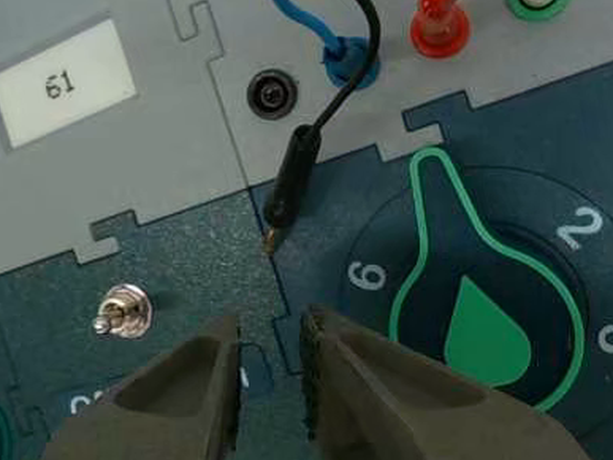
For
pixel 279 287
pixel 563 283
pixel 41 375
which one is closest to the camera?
pixel 563 283

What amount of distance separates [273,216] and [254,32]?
0.053 metres

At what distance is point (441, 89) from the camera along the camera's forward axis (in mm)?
176

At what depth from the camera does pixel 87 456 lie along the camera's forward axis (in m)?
0.074

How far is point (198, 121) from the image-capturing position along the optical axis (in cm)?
19.4

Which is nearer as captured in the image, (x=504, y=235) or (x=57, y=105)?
(x=504, y=235)

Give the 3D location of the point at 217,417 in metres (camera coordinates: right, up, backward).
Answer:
(-0.012, -0.024, -0.088)

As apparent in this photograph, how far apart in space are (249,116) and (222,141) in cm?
1.1

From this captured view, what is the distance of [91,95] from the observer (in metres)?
0.203

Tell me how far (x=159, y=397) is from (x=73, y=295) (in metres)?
0.133

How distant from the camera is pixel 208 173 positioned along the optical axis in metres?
0.195

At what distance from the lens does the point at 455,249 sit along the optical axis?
171 millimetres

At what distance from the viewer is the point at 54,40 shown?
204 millimetres

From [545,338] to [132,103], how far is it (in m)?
0.130

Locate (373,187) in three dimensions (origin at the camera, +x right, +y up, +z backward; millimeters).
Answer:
(17, 11, -183)

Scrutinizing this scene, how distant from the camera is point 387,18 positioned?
6.98 inches

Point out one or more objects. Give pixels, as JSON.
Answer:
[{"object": "black wire", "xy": [292, 173]}]

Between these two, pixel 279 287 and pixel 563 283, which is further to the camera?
pixel 279 287
